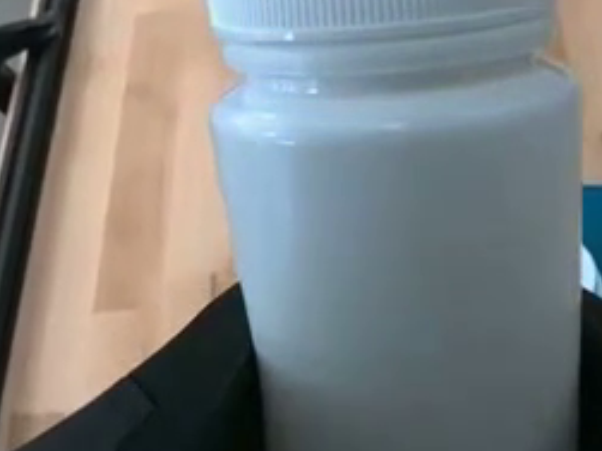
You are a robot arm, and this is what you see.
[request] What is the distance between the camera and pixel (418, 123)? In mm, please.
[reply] That's 66 millimeters.
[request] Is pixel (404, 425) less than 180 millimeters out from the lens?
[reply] yep
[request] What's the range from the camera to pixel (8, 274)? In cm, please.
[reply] Maybe 48.3 centimeters.
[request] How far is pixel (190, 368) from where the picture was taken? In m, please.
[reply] Approximately 0.079 meters.
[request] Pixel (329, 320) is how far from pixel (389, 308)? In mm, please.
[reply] Estimated: 6 millimeters.
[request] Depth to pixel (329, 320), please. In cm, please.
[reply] The camera is 7.4 centimeters from pixel (329, 320).
